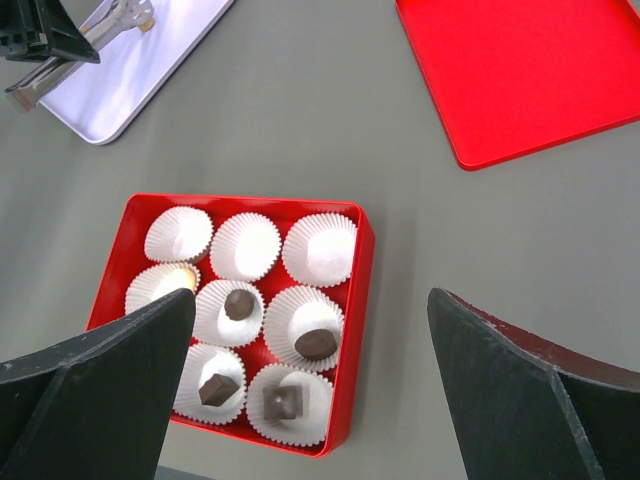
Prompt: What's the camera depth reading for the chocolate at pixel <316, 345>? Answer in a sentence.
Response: The distance between the lens and the chocolate at pixel <316, 345> is 13.4 inches.

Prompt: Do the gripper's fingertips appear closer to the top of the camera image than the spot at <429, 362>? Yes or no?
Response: Yes.

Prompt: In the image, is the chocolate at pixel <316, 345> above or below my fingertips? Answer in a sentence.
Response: In the image, the chocolate at pixel <316, 345> is below the fingertips.

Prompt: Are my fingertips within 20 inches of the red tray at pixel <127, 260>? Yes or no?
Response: yes

